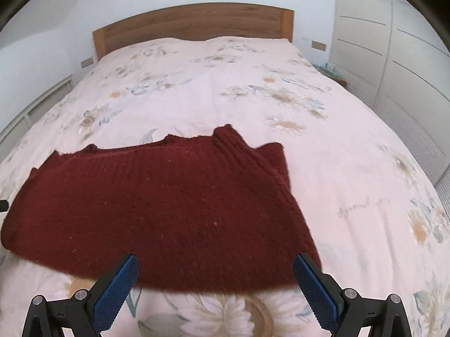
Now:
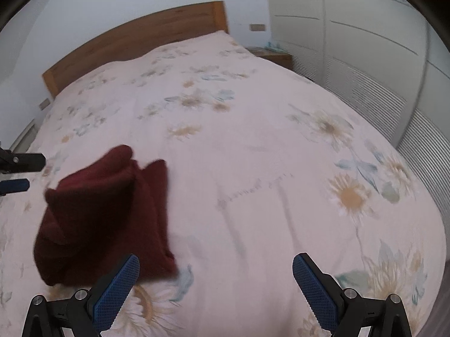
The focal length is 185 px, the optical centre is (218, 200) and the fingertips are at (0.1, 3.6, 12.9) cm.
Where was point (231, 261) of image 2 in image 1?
[357, 274]
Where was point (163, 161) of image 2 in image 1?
[281, 147]
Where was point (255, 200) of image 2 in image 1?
[366, 216]
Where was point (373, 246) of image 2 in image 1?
[429, 274]
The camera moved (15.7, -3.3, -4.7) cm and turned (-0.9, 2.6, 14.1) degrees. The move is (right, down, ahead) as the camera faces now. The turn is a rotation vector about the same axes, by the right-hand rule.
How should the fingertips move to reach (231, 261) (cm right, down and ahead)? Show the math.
Same point in image 1: (357, 274)
Lens distortion: too large to triangulate
Depth ~ 21.7 cm
Right of the camera ~ 1.6 cm
Down from the camera ~ 7.5 cm
From the fingertips = (right, down, depth) - fingertips = (1.6, 7.5, 21.7) - (0.1, 3.6, 12.9) = (1.5, 3.9, 8.8) cm
Between the fingers? no
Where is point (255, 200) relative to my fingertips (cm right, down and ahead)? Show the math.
Same point in image 1: (366, 216)
Lens distortion: too large to triangulate
Depth ~ 26.1 cm
Right of the camera = (x - centre x) * depth / focal length = (255 - 218) * 26.1 / 185 = 5.2 cm
Down from the camera = (y - centre y) * depth / focal length = (200 - 200) * 26.1 / 185 = 0.0 cm
From the fingertips = (right, down, depth) - fingertips = (5.2, 0.0, 26.1) - (0.1, 3.6, 12.9) = (5.1, -3.6, 13.2) cm
Between the fingers? no
